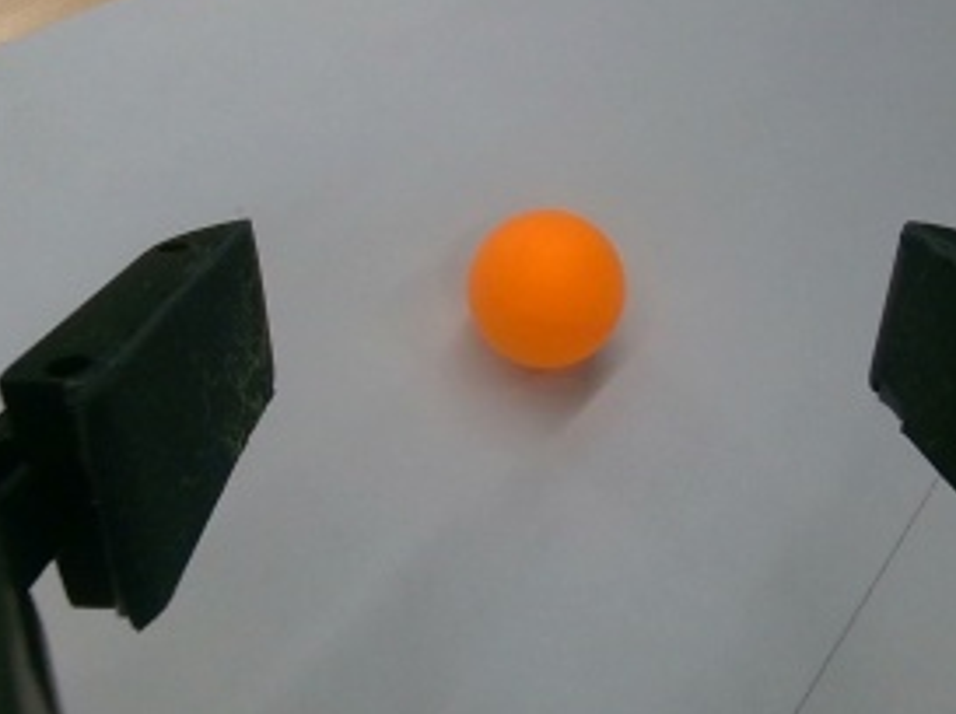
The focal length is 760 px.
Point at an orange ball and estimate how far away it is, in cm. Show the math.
Position in the image: (548, 285)
Opposite edges: (548, 211), (548, 369)
Span in the image = 369 − 211 = 158 px
Actual span ≈ 3.8 cm
Distance = focal length × actual span / span in the image = 760 × 3.8 / 158 = 18.3 cm
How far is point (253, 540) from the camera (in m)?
0.168
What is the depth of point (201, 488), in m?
0.082
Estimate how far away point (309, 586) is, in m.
0.165
